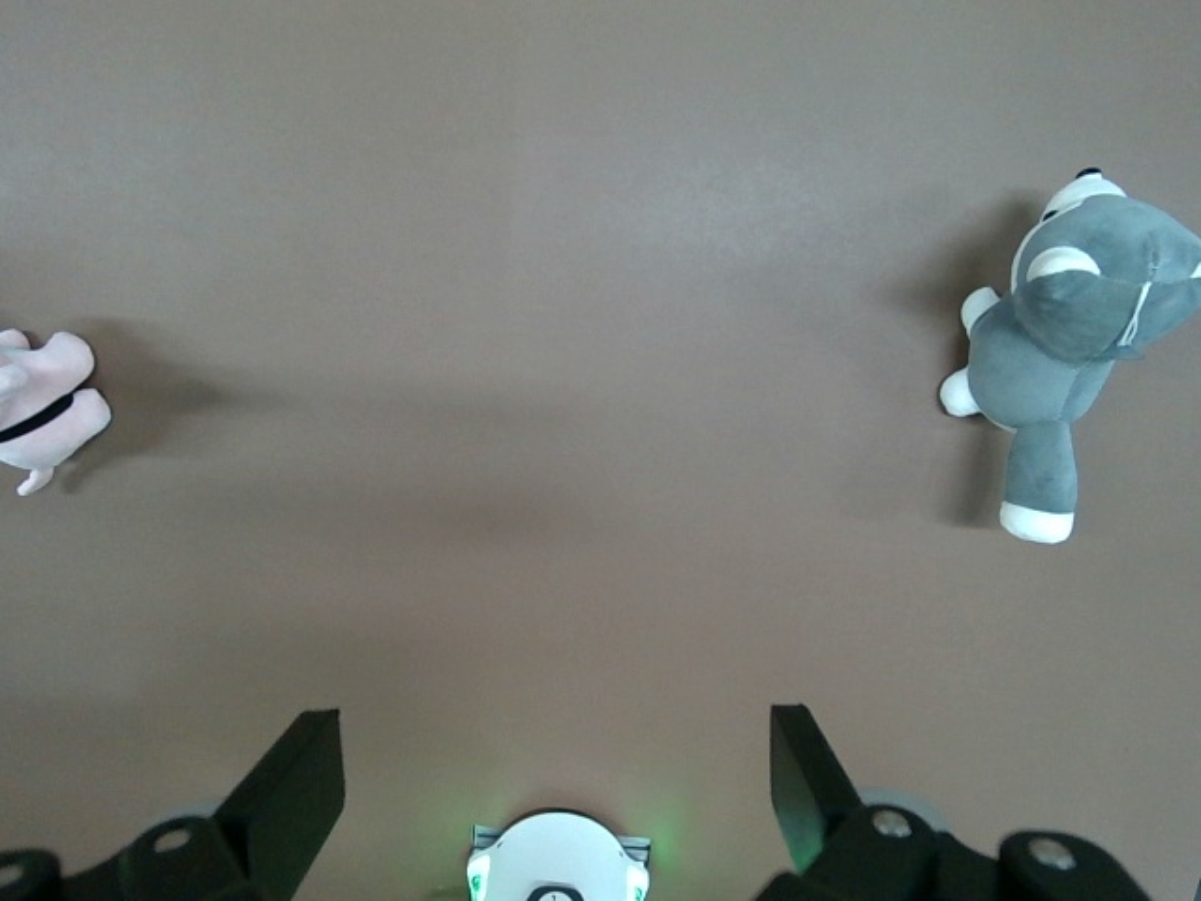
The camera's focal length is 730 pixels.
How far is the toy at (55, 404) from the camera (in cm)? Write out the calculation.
True size ≈ 11.2 cm
Edge pixels: (55, 335), (55, 466)
Apparent size = 466 - 335 = 131 px
Depth = focal length × true size / apparent size = 730 × 11.2 / 131 = 62.4 cm
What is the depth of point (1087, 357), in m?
0.519
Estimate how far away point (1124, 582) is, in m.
0.684
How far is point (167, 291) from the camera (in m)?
0.628
